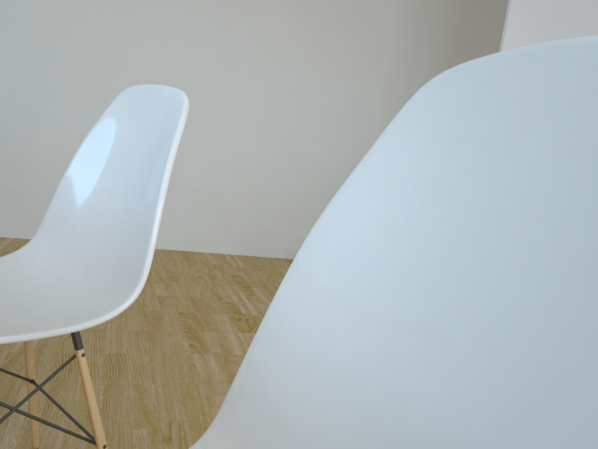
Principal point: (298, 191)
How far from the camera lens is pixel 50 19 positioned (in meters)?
3.11

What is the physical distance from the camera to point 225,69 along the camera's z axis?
11.5ft

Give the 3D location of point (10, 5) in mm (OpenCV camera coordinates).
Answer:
(-1697, -1093, 3036)

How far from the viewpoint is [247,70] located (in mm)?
3549

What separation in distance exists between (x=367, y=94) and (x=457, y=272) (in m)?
3.65

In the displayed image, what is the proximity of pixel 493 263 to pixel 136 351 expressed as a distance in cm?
180

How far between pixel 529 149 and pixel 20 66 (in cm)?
340

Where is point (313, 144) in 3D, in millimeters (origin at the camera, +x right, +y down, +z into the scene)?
(109, -344, 3780)

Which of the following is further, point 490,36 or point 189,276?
point 490,36

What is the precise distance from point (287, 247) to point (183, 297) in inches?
53.1

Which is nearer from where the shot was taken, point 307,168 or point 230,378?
point 230,378

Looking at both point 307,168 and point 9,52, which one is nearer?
point 9,52

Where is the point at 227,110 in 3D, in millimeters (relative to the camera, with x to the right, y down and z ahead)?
(-490, -554, 3539)

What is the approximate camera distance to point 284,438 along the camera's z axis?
1.39 feet

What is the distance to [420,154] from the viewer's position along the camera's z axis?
0.40m

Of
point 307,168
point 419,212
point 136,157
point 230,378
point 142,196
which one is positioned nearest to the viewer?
point 419,212

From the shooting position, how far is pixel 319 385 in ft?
1.35

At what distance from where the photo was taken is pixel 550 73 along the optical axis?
0.31 meters

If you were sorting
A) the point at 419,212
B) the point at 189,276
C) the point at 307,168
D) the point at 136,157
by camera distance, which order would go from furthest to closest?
the point at 307,168, the point at 189,276, the point at 136,157, the point at 419,212

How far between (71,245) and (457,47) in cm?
365

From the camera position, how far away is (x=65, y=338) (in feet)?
6.21

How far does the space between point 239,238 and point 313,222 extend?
1.87 feet

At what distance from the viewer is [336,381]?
0.40m
